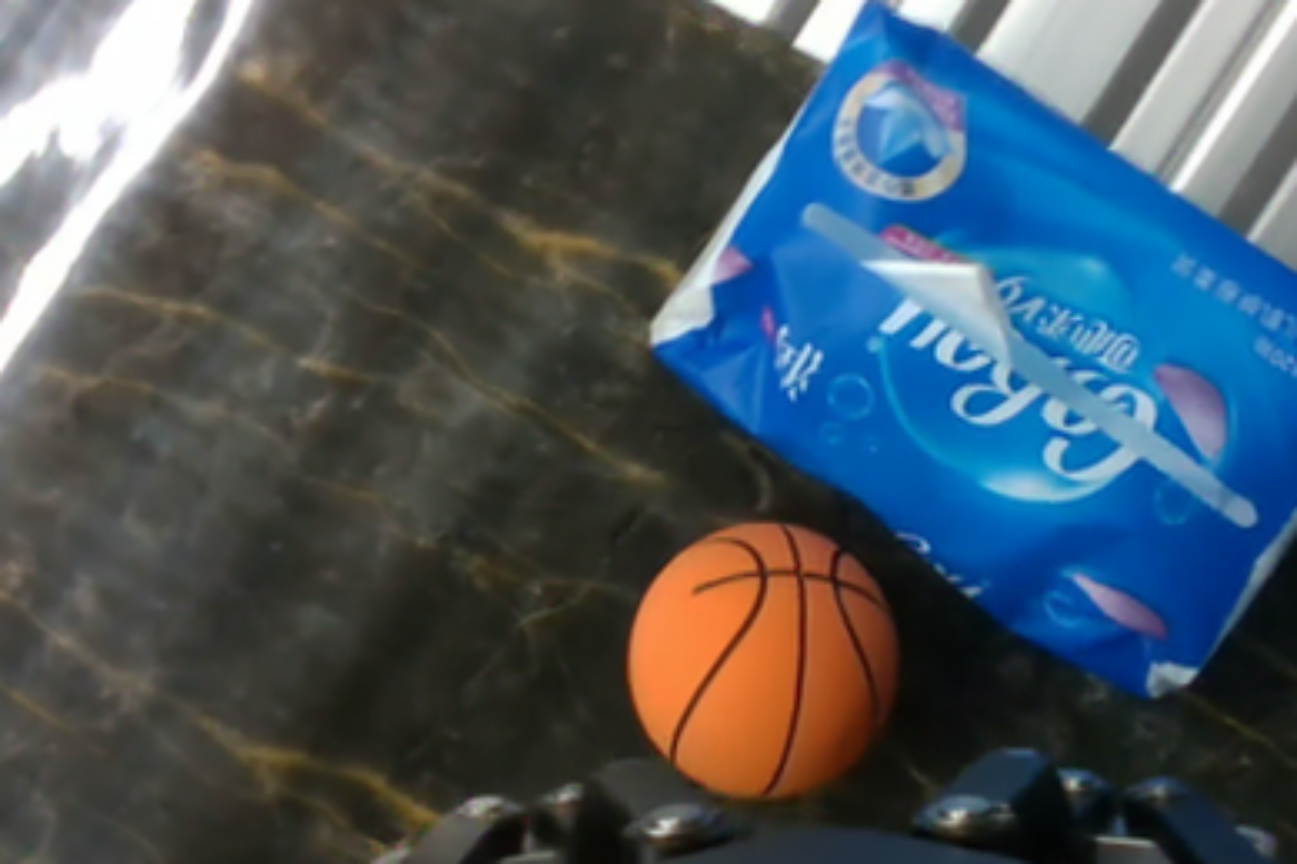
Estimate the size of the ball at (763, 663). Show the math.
Physical span ≈ 5.9 cm
Edge pixels: (763, 522), (763, 798)
Apparent span = 798 − 522 = 276 px
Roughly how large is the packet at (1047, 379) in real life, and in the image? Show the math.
Physical span ≈ 13.8 cm
Edge pixels: (753, 181), (1290, 543)
Apparent span = √((1290 − 753)² + (543 − 181)²) = 648 px
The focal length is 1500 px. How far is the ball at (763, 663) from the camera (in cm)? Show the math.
Depth = focal length × physical span / apparent span = 1500 × 5.9 / 276 = 32.1 cm
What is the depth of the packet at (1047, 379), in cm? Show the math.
Depth = focal length × physical span / apparent span = 1500 × 13.8 / 648 = 31.9 cm
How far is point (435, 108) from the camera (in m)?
0.374
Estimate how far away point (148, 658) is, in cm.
37.9
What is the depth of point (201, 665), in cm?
37.8
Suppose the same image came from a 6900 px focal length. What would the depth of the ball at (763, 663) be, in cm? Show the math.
Depth = focal length × physical span / apparent span = 6900 × 5.9 / 276 = 147.5 cm
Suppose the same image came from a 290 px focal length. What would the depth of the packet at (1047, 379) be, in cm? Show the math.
Depth = focal length × physical span / apparent span = 290 × 13.8 / 648 = 6.2 cm
